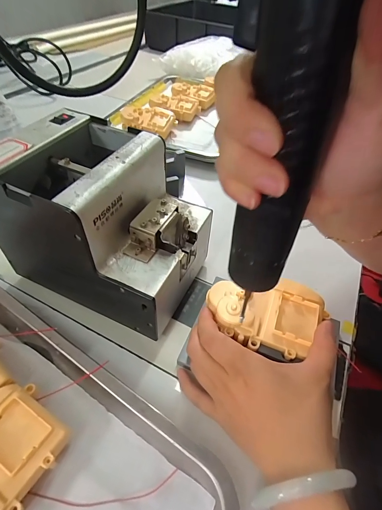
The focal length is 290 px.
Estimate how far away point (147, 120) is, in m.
0.53
